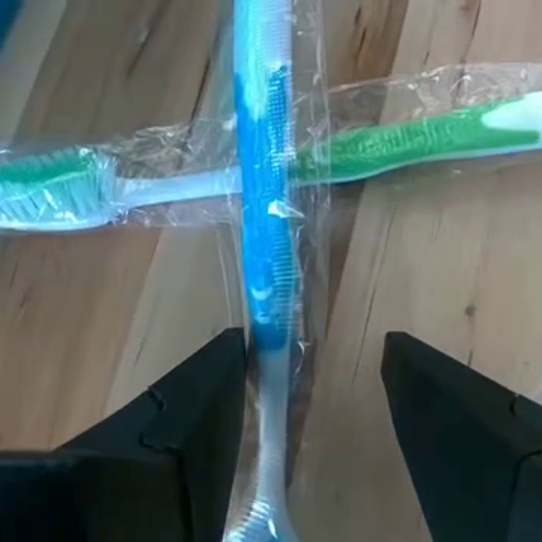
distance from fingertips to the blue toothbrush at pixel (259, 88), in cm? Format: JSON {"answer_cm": 6.0}
